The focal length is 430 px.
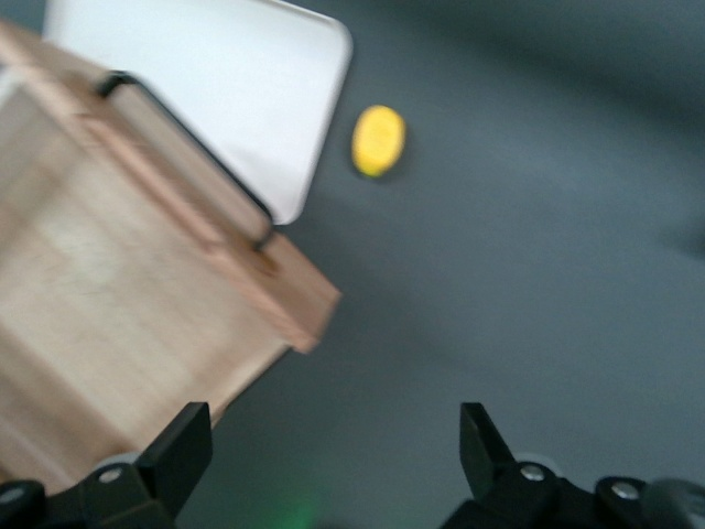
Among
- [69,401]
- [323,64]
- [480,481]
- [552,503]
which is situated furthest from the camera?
[323,64]

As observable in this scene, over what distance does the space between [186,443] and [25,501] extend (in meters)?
0.039

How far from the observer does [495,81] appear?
52.1 centimetres

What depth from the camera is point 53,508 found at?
9.6 centimetres

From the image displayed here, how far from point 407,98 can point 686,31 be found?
33.1cm

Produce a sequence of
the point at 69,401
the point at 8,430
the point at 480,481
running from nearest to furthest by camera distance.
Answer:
1. the point at 480,481
2. the point at 8,430
3. the point at 69,401

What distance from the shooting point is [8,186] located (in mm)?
361

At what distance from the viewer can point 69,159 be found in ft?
1.144

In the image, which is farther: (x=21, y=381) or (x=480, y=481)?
(x=21, y=381)

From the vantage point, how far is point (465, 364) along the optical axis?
1.983ft

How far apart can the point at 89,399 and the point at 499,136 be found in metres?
0.540

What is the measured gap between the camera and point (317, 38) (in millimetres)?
525

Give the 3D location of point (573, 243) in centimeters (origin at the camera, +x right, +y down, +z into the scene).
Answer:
(28.3, -2.9, 55.5)

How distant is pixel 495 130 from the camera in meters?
0.533

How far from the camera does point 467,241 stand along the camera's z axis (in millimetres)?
566

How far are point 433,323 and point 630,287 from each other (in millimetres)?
265

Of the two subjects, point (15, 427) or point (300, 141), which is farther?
point (300, 141)

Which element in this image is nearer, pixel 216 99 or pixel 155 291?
pixel 155 291

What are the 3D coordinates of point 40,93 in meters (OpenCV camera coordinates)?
(-0.185, -0.100, 0.245)

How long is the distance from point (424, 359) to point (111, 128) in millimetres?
482

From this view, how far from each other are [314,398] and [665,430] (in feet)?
1.665

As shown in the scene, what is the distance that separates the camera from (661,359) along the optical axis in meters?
0.579

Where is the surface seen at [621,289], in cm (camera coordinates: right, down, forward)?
(35.3, 3.3, 56.3)
